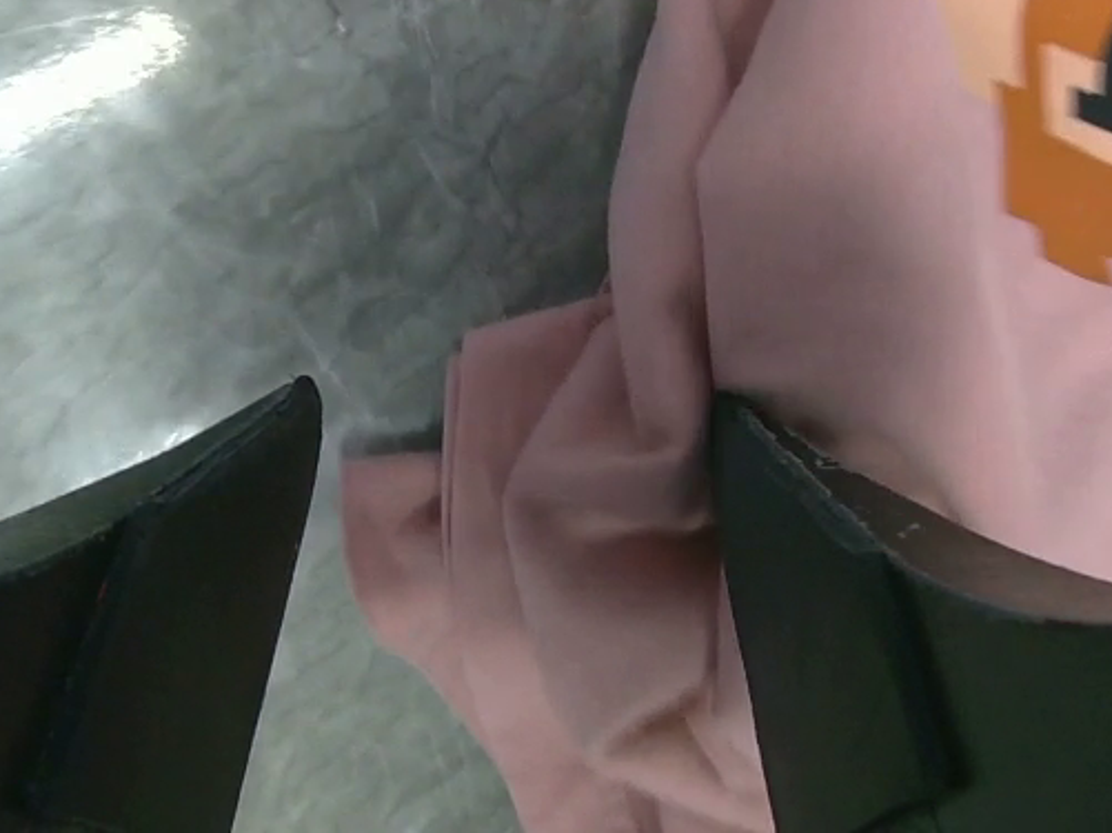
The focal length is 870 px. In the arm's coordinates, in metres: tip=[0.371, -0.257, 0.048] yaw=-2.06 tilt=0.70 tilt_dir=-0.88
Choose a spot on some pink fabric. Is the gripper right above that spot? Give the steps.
Pink fabric: at (820, 256)
Where the gripper would land: (475, 358)
Error right in the image: about 0.045 m
Error up in the image: about 0.028 m
Image right, in the arm's axes = (cos(yaw), sin(yaw)) = (cos(-2.06), sin(-2.06)) = (-0.470, -0.883)
Image up, in the arm's axes = (-sin(yaw), cos(yaw)) = (0.883, -0.470)
Move = error right * image right + error up * image up = 0.045 * (-0.470, -0.883) + 0.028 * (0.883, -0.470) = (0.004, -0.053) m
New position = tip + move = (0.371, -0.257) + (0.004, -0.053) = (0.375, -0.310) m
Length of the move = sqrt(0.004^2 + (-0.053)^2) = 0.053 m
Lined up (within 0.02 m)? 0.053 >= 0.02, so no
